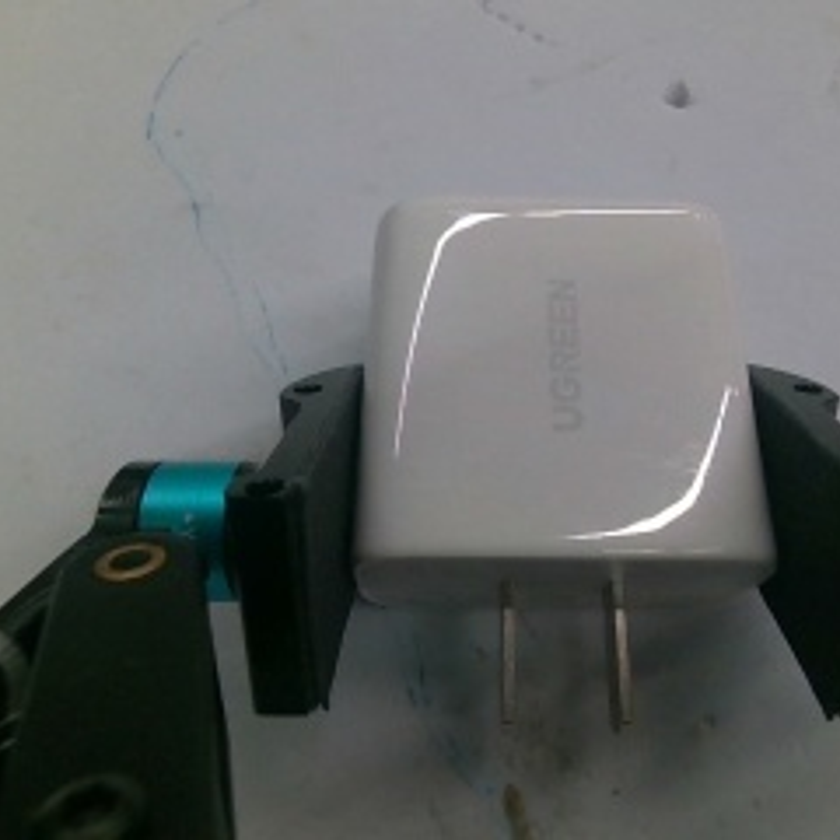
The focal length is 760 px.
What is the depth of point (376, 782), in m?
0.094
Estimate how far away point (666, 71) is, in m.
0.150
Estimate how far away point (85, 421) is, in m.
0.115
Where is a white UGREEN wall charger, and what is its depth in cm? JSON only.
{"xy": [561, 456], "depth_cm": 8.4}
